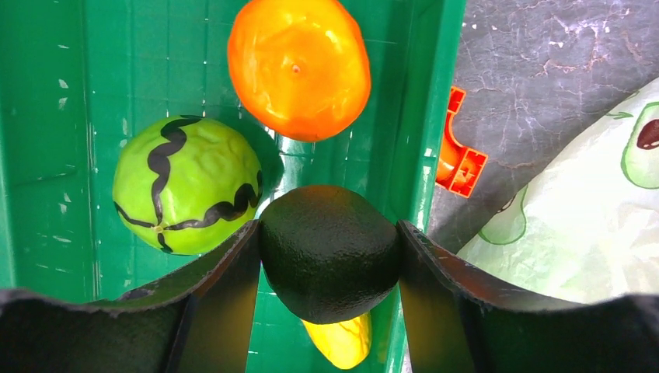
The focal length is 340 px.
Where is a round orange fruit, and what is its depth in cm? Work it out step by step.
Pixel: (296, 50)
Opposite edges: (229, 71), (369, 71)
Apparent size = 369 − 229 = 140 px
True size ≈ 7.5 cm
Distance from the camera = focal length × true size / apparent size = 340 × 7.5 / 140 = 18.2 cm
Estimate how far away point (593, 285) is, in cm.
20.2
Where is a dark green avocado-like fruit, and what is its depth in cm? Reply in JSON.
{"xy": [330, 249], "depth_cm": 11.8}
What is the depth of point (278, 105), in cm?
18.1
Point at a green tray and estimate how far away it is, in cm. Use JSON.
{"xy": [115, 62], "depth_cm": 22.8}
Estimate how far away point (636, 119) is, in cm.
21.2
